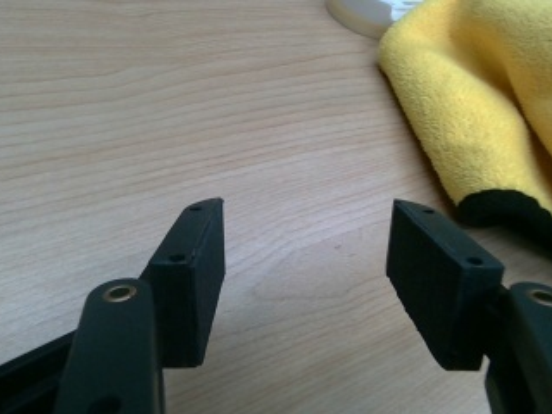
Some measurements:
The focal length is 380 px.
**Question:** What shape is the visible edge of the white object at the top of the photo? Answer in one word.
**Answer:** Curved

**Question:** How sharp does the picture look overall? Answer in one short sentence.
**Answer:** The picture is a little soft and grainy, but the main things are easy to make out.

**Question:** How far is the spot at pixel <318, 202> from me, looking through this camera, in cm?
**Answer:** around 16.1 cm

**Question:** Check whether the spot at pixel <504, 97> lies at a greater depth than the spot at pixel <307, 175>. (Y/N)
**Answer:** Y

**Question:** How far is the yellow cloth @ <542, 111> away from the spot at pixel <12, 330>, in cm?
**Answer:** around 23.4 cm

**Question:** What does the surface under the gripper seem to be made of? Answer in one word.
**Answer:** Wood

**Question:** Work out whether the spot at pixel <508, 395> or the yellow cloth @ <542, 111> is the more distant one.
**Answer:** the yellow cloth @ <542, 111>

